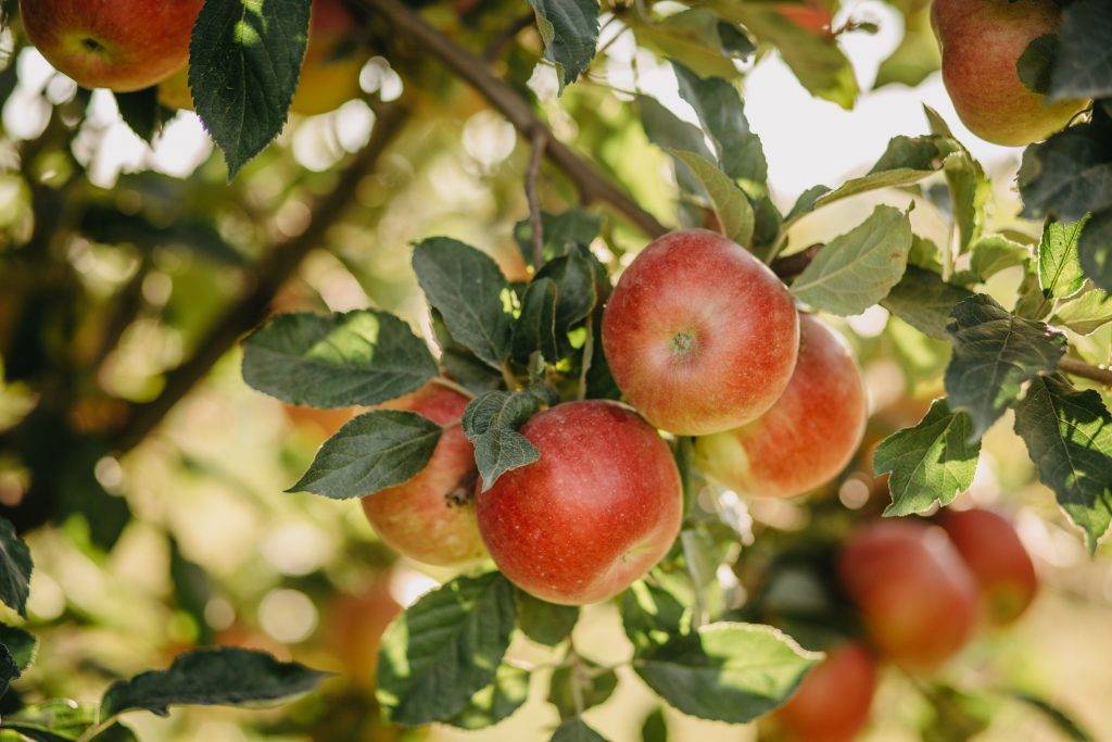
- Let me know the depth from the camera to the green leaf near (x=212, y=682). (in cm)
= 53.0
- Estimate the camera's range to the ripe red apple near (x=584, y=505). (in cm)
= 48.1
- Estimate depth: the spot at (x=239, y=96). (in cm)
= 48.6
